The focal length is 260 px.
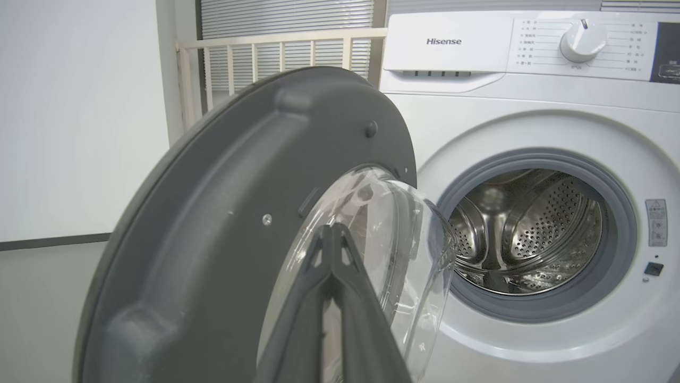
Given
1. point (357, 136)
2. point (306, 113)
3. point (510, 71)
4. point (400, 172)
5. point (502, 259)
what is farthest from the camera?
point (502, 259)

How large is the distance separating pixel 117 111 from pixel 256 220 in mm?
1344

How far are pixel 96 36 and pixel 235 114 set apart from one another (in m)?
1.35

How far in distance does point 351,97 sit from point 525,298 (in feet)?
1.83

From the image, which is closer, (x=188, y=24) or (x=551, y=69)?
(x=551, y=69)

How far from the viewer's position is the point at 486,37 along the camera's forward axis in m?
0.39

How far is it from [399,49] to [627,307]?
1.877 feet

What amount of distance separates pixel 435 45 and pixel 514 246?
0.58 m

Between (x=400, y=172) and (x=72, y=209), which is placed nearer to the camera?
(x=400, y=172)

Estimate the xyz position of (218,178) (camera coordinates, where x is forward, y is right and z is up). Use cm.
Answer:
(12.6, -5.8, 0.3)

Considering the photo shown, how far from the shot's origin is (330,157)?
177mm

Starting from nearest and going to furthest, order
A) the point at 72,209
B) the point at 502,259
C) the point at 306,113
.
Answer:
the point at 306,113
the point at 502,259
the point at 72,209

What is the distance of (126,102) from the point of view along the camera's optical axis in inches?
42.54

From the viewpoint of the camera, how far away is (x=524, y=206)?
26.46 inches

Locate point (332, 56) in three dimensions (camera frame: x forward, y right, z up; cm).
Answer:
(113.8, -2.9, 56.5)

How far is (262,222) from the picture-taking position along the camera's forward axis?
0.450 feet

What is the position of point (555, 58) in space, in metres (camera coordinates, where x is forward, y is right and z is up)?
(0.363, 0.314, 0.183)

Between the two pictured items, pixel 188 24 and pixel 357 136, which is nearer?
pixel 357 136

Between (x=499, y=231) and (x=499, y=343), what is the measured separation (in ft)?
1.03

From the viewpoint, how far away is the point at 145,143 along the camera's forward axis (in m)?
1.15

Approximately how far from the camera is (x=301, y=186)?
0.515ft

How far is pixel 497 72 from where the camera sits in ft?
1.28

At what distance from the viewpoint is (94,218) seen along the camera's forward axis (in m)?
1.14
